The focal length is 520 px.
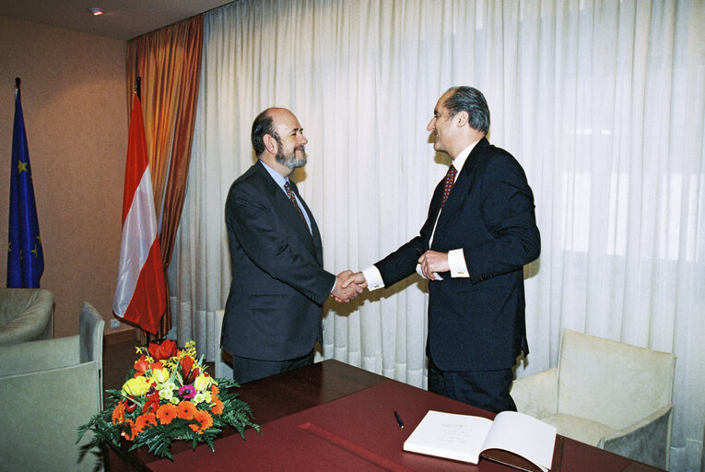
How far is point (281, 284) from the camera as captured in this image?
251 centimetres

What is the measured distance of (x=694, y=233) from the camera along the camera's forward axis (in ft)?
8.16

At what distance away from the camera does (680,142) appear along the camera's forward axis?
8.22 feet

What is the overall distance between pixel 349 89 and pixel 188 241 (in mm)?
2524

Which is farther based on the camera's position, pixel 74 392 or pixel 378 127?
pixel 378 127

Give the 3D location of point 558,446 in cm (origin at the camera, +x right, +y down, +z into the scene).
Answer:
(57, 58, 143)

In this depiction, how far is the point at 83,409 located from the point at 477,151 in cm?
198

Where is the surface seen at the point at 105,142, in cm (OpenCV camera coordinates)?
(-273, -103, 570)

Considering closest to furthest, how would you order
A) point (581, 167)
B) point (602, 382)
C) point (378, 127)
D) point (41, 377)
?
point (41, 377) < point (602, 382) < point (581, 167) < point (378, 127)

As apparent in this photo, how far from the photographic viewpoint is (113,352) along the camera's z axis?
5391 mm

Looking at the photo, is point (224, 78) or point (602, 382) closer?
point (602, 382)

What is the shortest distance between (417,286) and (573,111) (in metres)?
1.44

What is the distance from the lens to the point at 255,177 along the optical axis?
2586 millimetres

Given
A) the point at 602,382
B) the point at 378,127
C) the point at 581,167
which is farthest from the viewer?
the point at 378,127

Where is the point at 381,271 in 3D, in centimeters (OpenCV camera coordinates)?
(16, 20, 287)

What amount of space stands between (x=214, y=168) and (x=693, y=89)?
3.94 metres

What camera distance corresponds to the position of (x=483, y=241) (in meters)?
2.15

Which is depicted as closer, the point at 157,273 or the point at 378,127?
the point at 378,127

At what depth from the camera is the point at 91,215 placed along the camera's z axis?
5617mm

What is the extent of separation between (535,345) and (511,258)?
4.14 ft

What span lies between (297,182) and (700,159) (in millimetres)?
2846

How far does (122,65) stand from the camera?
5855mm

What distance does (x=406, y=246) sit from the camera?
2904 mm
